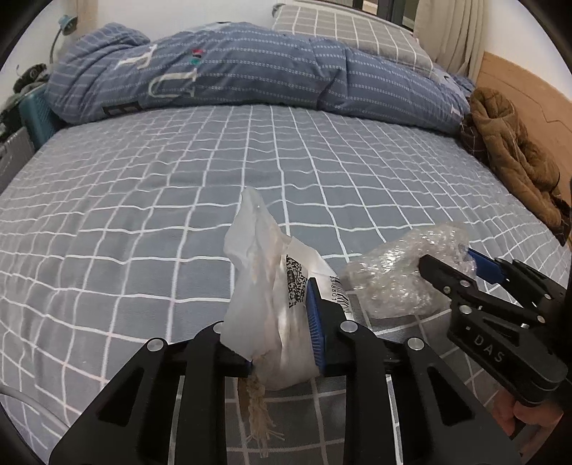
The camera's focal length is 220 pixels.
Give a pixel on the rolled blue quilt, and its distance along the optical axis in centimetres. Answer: (250, 71), 43.1 cm
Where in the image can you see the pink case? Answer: Not in view
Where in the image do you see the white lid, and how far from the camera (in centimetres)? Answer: Not in this picture
